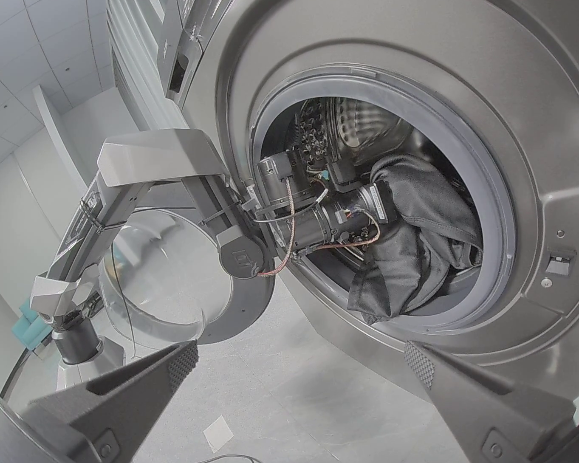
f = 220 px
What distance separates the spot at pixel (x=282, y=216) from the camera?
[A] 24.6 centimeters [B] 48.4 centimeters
A
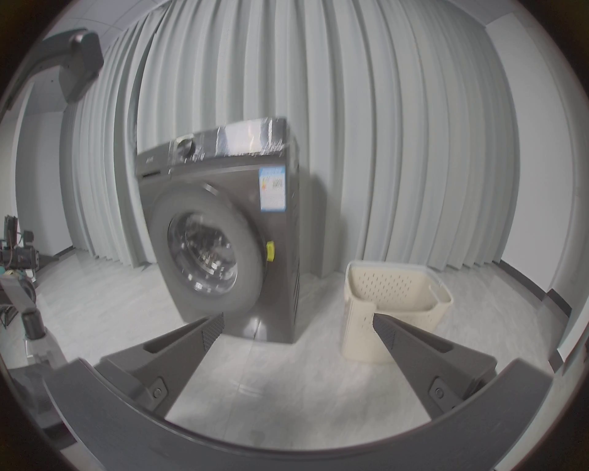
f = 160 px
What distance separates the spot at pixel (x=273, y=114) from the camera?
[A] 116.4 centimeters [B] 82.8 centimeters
B
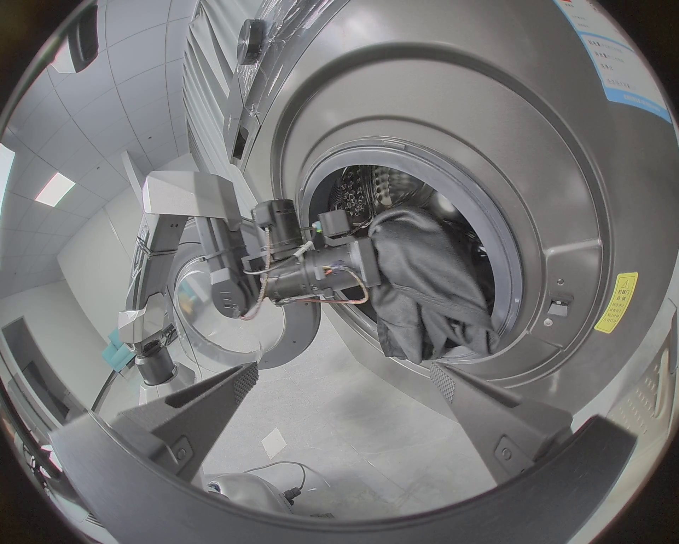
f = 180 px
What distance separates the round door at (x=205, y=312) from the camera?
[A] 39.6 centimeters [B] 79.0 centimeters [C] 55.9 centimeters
A
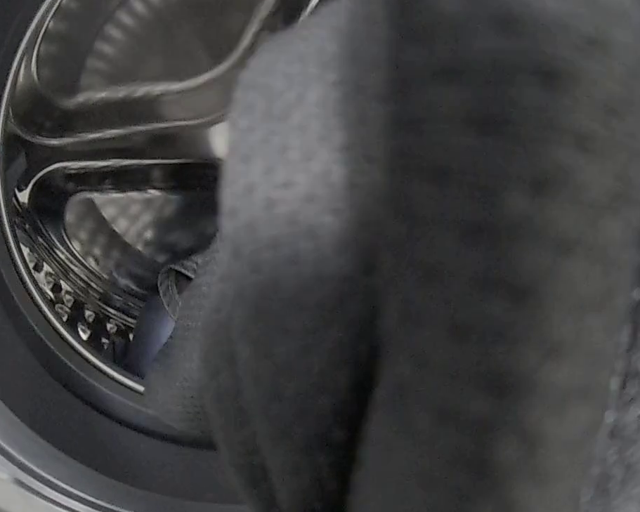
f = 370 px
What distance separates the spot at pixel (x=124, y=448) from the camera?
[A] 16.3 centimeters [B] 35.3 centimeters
A
